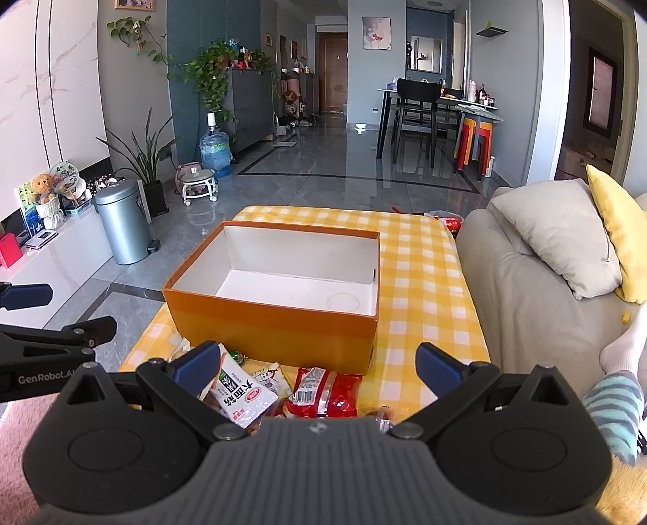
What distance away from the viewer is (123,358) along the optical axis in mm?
845

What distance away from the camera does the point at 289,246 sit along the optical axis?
53.7 centimetres

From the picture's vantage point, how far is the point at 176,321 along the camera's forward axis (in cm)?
40.2

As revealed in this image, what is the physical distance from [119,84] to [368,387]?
7.119 feet

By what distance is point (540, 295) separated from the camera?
53.3 centimetres

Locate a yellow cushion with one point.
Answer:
(619, 230)

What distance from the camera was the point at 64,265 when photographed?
105.5 cm

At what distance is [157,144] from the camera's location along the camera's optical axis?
1907mm

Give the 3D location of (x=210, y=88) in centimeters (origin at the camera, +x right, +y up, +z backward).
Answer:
(-96.4, 161.3, -217.2)

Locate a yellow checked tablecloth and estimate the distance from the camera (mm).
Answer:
[421,283], 559 mm

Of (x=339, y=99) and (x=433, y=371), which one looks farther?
(x=339, y=99)

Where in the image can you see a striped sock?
(615,408)

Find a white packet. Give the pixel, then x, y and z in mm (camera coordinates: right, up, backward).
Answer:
[239,390], at (-97, -141, -336)

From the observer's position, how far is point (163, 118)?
6.190ft

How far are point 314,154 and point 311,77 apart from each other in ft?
9.51

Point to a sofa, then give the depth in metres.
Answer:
(526, 275), 0.599 metres

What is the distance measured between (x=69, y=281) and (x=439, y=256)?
5.078ft

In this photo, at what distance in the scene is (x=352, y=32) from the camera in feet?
11.53

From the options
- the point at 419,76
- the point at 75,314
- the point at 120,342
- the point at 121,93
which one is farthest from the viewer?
the point at 419,76

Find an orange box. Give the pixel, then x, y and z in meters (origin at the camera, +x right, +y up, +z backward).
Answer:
(275,323), at (-0.054, -0.062, -0.362)

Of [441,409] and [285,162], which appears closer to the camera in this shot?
[441,409]

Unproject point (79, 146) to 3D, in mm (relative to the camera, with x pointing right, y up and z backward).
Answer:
(-1365, 714, -1194)

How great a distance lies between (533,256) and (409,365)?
1.752 ft
